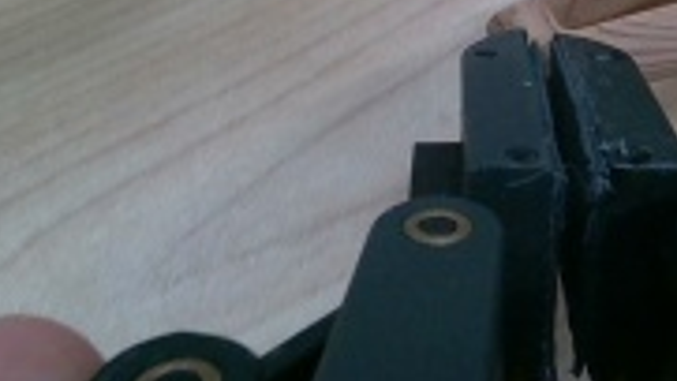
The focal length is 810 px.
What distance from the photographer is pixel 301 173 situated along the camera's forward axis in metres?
0.109

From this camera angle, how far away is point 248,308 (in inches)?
4.04

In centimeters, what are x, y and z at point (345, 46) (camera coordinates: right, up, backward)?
(0.1, 2.1, -11.5)

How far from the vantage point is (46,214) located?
0.349ft

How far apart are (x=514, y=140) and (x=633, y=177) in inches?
0.45

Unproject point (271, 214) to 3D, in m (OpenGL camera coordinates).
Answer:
(-0.008, -0.003, -0.107)

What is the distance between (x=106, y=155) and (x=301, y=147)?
0.024 metres

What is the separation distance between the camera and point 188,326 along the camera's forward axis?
102mm

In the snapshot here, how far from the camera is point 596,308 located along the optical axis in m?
0.073

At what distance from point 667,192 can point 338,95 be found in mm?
55

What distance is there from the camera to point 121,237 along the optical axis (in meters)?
0.106

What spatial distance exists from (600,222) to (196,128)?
59 millimetres

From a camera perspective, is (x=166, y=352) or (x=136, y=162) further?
(x=136, y=162)

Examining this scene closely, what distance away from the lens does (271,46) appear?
11.5cm

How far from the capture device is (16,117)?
0.111m

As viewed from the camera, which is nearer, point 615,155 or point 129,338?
point 615,155

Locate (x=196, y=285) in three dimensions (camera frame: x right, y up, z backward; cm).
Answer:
(-1.7, -1.1, -10.4)

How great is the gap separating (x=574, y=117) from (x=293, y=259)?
0.139 feet

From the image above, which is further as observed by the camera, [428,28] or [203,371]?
[428,28]

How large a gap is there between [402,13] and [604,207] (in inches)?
2.27

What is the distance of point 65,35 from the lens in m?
0.115
